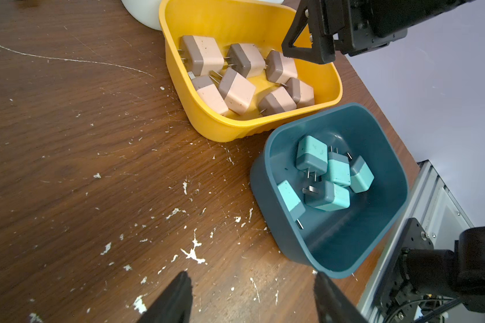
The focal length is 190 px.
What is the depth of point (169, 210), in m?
0.20
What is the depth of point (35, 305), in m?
0.14
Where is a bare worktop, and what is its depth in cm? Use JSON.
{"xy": [77, 157], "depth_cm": 18.3}
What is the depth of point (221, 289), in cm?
20.4
